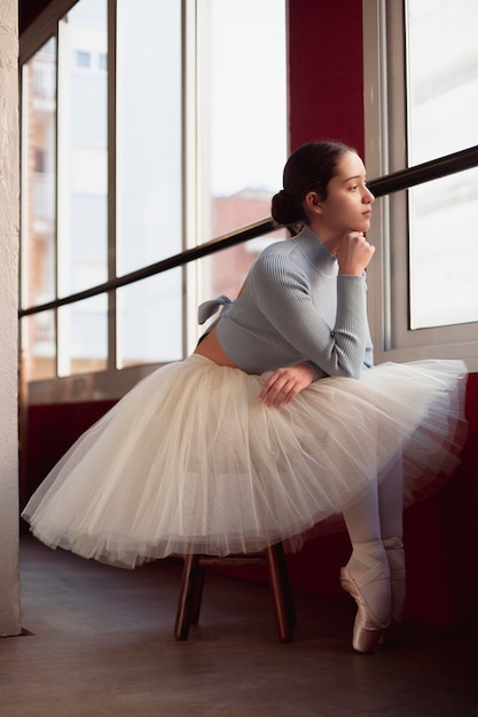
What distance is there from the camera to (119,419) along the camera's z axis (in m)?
1.93

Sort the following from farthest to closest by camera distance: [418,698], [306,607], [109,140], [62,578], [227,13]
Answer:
[109,140], [227,13], [62,578], [306,607], [418,698]

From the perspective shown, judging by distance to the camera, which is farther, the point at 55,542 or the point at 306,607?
the point at 306,607

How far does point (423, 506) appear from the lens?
2.06 m

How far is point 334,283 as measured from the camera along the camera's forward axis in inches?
76.1

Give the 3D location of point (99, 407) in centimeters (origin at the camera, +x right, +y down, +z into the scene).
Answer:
(-58, 20, 387)

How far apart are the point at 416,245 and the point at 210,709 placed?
1.25 meters

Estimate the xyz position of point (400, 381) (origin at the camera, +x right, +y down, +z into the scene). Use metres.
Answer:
(0.31, 0.04, 1.75)

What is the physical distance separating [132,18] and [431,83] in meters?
2.13

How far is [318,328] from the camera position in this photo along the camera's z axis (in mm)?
1733

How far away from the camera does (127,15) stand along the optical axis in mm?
3998

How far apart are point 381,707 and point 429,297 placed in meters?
1.07

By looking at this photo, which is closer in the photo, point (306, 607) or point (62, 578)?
point (306, 607)

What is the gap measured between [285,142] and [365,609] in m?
1.61

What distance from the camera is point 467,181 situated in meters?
2.09

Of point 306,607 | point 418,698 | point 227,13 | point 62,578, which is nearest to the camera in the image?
point 418,698

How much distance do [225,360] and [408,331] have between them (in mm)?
532

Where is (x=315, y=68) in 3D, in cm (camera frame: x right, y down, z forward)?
(21, -80, 254)

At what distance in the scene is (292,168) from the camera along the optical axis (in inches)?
75.4

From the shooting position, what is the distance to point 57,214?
4.78m

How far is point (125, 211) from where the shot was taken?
13.1ft

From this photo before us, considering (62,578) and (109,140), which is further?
(109,140)

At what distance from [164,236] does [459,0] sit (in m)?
1.79
